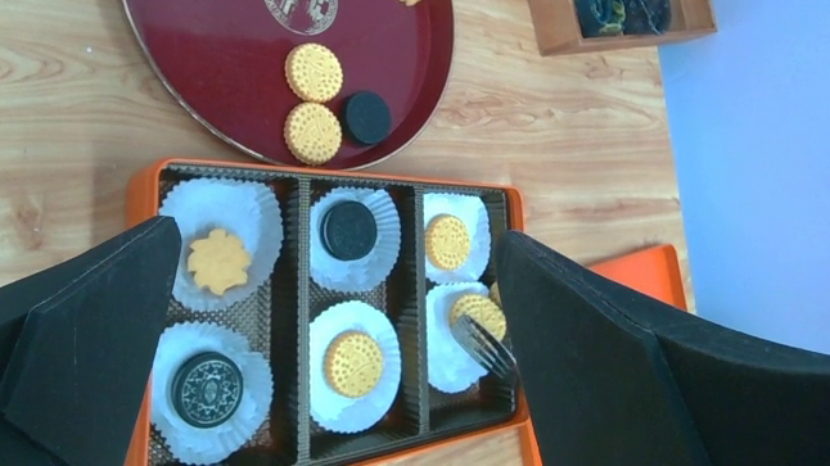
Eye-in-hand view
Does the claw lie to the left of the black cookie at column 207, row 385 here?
No
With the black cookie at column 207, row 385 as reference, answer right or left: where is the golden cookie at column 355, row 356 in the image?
Right
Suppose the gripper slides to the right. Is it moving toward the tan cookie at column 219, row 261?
No
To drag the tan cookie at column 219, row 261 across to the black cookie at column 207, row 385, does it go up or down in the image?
Down
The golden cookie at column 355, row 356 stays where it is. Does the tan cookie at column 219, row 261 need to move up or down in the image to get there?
Down
